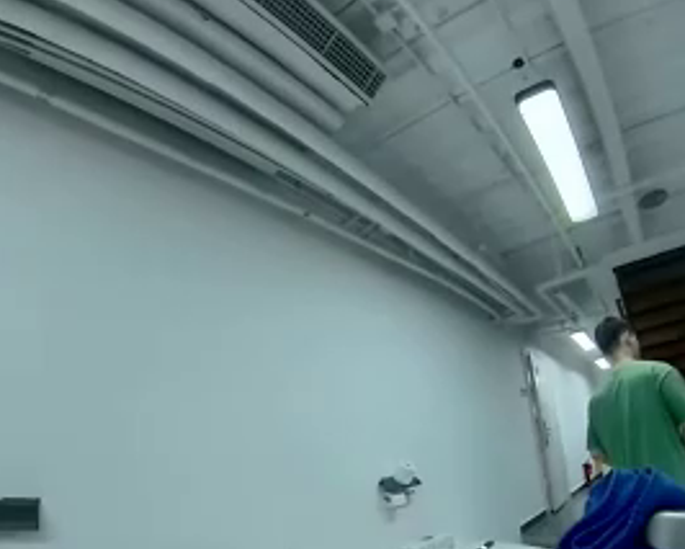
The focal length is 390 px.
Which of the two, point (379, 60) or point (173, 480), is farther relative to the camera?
point (379, 60)

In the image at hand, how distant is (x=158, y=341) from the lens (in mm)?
1510

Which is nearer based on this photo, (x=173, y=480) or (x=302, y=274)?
(x=173, y=480)

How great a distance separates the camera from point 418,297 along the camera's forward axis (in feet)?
10.00

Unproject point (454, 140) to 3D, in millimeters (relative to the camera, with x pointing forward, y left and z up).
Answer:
(2287, -640, 825)

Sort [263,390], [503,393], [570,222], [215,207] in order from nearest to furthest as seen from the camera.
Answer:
[263,390] → [215,207] → [570,222] → [503,393]

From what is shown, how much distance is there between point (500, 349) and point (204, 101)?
141.03 inches

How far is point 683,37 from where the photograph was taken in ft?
4.67

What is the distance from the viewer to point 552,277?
143.35 inches

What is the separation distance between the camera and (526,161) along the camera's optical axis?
7.787ft

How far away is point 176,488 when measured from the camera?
1.29m

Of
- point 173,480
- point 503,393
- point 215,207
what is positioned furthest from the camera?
point 503,393

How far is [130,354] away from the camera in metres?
1.41

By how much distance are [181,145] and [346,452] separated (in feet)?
5.59

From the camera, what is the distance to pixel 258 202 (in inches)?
86.63

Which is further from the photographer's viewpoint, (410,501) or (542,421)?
(542,421)

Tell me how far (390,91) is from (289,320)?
1.29 meters

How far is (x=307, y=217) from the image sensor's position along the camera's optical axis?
7.360 ft

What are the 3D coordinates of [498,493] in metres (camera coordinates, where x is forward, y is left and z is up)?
(2.807, -1.302, -1.885)

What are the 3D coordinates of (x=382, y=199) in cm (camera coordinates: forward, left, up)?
(238.2, -23.1, 45.3)

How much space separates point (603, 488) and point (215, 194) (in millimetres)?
2060

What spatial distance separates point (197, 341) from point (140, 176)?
771mm

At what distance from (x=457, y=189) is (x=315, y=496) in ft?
7.07
